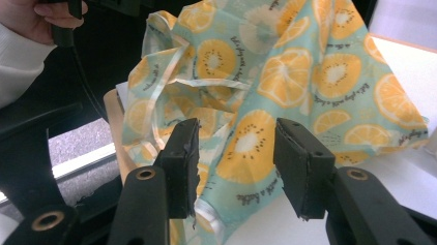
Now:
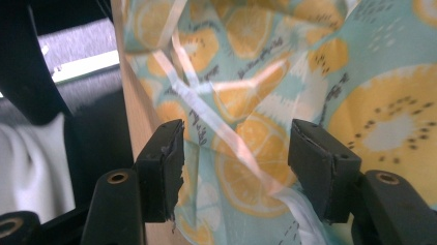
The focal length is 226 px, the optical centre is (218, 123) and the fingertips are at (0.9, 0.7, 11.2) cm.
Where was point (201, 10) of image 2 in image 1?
[171, 111]
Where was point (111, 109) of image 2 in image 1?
[108, 195]
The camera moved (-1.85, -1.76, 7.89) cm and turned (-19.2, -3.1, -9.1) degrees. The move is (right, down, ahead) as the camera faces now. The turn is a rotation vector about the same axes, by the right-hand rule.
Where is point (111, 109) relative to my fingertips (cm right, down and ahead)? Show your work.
Same point in image 1: (108, 195)
Lens distortion: small
Corrected for the turn = (108, 195) rotated by (19.2, 3.1, 9.1) degrees = (123, 100)
Shift in x = 123 − 111 = 12 px
Pixels from centre = 123 − 218 = -95 px
Depth = (focal length × move right − pixels from centre × move ahead) ÷ shift = (226 × (-1.85) − (-95) × 7.89) ÷ 12 = (-418.1 − (-749.55)) ÷ 12 = 331.45 ÷ 12 = 27.6 cm
Right of the camera = (x − centre x) × depth ÷ focal length = (111 − 218) × 27.6 ÷ 226 = -13.1 cm
Down from the camera = (y − centre y) × depth ÷ focal length = (109 − 123) × 27.6 ÷ 226 = -1.7 cm
From the fingertips = (right, down, depth) − fingertips = (-13.1, -1.7, 27.6) − (0.9, 0.7, 11.2) = (-14.0, -2.4, 16.4) cm
Between the fingers? no
